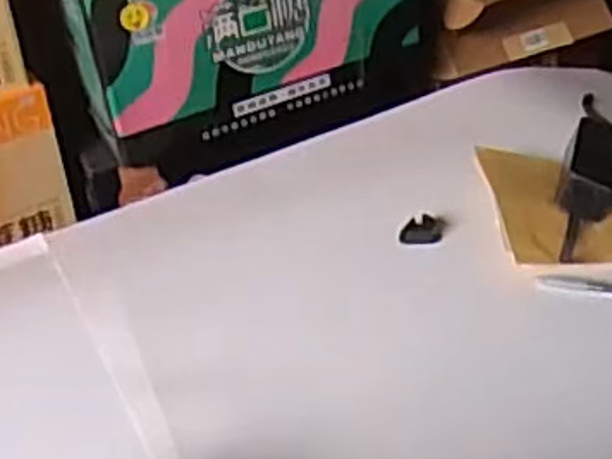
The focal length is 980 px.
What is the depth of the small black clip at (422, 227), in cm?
99.1
